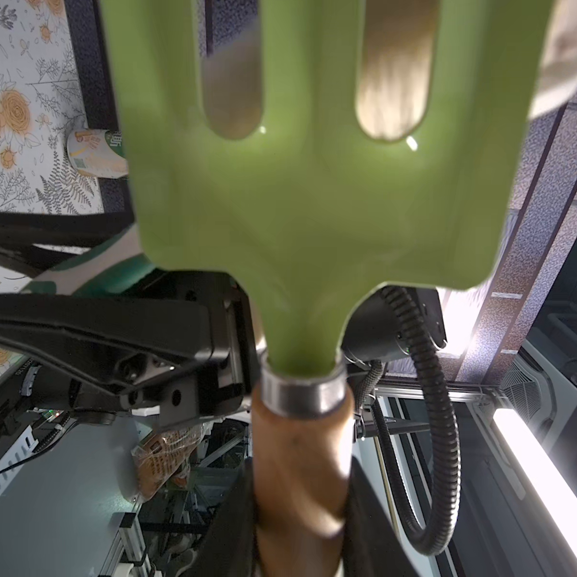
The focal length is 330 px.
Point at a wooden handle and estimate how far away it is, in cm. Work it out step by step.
Pixel: (302, 451)
Opposite edges: (253, 481), (348, 482)
Span in pixels = √((348 − 253)² + (482 − 481)²) = 95 px
True span ≈ 2.1 cm
Depth = focal length × true span ÷ span in pixels = 330 × 2.1 ÷ 95 = 7.3 cm
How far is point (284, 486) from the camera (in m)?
0.070
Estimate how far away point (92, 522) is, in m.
0.627
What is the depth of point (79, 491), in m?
0.573
